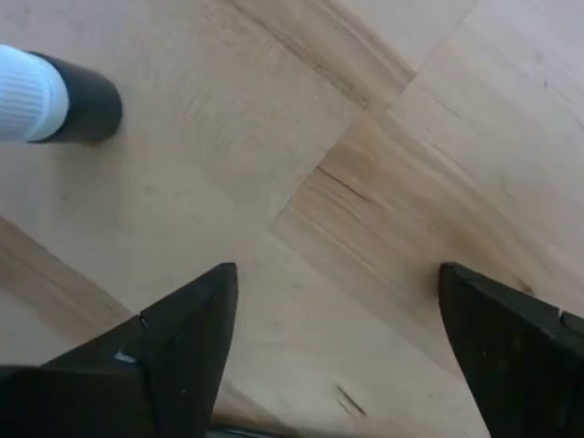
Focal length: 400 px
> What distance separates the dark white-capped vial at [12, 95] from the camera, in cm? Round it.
Approximately 7 cm
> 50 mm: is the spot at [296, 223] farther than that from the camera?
Yes
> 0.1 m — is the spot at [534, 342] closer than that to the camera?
Yes
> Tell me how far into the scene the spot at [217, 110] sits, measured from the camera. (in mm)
Approximately 103 mm
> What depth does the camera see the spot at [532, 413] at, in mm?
Approximately 74 mm
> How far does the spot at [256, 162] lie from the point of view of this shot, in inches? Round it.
Approximately 4 in
